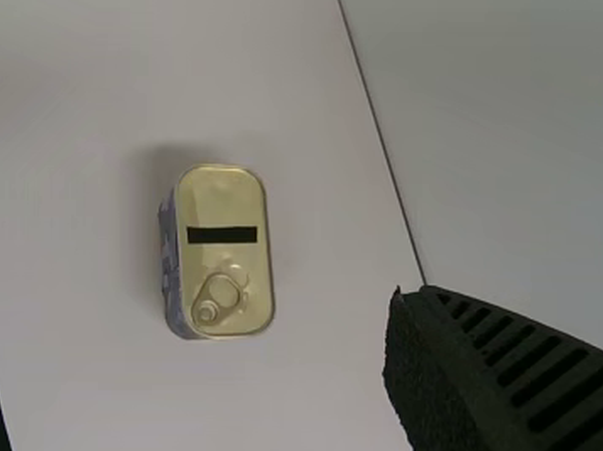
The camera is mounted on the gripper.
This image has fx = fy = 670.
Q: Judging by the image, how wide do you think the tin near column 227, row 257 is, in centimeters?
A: The tin near column 227, row 257: about 6 cm.
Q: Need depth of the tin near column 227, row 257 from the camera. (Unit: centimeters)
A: The tin near column 227, row 257 sits about 38 cm away.
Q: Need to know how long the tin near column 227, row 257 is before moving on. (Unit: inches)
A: About 4 in, I think.
